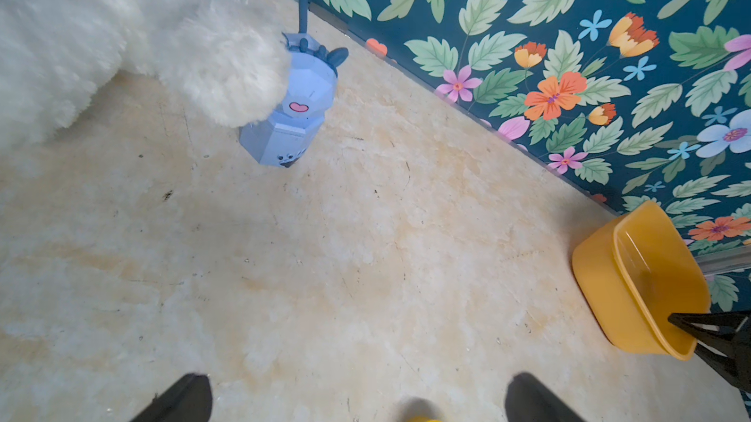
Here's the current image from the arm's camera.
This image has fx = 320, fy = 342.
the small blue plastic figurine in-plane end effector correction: left 7.0 cm, then up 2.1 cm
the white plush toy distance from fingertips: 24.2 cm
